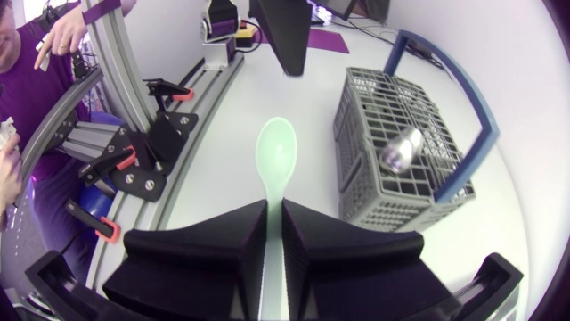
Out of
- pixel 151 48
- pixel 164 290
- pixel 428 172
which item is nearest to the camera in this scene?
pixel 164 290

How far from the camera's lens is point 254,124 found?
1.194 feet

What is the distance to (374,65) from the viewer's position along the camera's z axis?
1.886 ft

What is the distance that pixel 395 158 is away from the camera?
5.96 inches

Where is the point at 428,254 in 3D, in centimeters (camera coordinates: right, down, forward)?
(23.0, 15.7, 21.1)

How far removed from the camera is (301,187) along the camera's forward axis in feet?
0.939

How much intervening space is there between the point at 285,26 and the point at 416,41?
7.12 inches

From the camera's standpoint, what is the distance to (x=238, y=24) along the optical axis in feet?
1.253

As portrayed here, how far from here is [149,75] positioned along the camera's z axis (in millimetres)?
1344

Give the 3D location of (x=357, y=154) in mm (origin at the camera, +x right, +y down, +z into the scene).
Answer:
(94, 5, 223)

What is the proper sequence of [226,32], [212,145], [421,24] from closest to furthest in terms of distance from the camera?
[212,145], [226,32], [421,24]

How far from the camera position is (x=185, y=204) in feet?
0.849

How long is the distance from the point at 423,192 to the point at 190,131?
12.27 inches

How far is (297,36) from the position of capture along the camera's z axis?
5.14 inches

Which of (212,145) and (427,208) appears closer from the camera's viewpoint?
(427,208)

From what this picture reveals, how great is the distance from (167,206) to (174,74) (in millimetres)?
1830

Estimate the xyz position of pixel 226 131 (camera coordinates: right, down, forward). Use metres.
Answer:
(-0.089, -0.033, 0.350)

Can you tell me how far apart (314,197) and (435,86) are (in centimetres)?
68.0

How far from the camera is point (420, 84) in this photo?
0.537m

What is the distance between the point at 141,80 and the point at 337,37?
2.570 feet

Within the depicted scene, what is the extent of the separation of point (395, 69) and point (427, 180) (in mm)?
199

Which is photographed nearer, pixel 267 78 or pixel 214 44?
pixel 214 44
